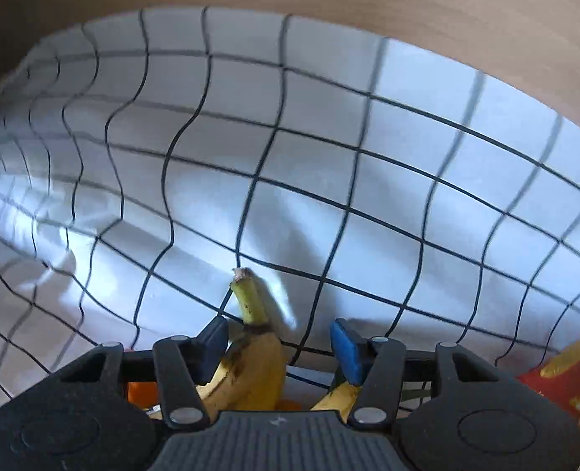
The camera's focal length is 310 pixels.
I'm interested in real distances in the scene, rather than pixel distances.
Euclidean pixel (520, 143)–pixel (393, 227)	0.087 meters
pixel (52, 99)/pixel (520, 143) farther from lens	pixel (52, 99)
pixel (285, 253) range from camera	0.152 meters
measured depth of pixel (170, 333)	0.170 meters
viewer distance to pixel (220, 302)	0.159 meters
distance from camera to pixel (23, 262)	0.175 meters
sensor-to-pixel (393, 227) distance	0.156 meters
